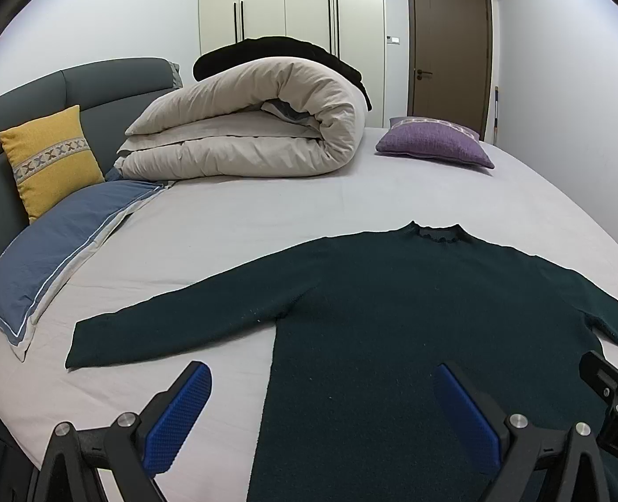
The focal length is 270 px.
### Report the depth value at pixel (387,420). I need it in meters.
roughly 0.189 m

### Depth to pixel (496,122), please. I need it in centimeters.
roughly 191.7 cm

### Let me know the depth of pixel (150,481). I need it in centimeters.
roughly 4.0 cm

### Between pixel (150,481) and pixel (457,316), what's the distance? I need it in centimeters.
roughly 32.7 cm

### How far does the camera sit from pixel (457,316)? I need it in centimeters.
roughly 28.0 cm

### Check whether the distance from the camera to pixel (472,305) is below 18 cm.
no

